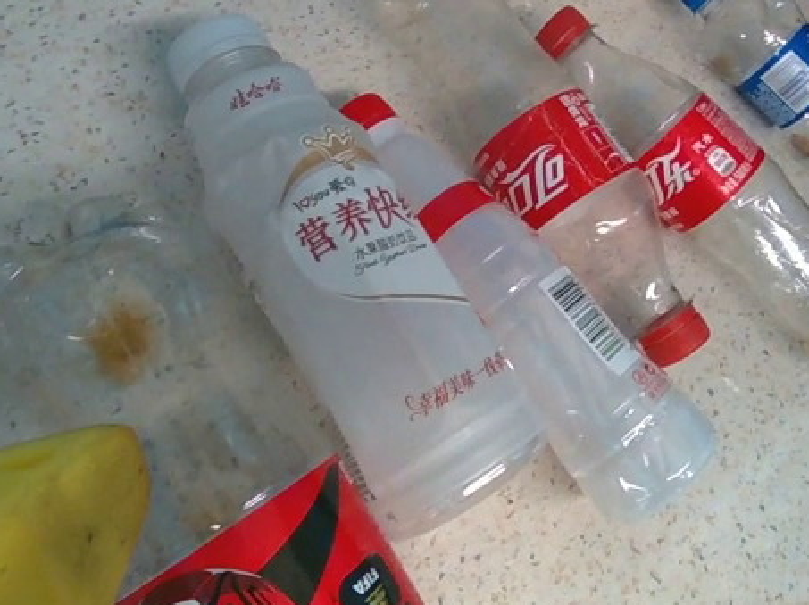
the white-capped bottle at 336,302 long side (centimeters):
19.8
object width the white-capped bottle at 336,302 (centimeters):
6.0
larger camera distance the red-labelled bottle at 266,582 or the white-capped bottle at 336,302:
white-capped bottle
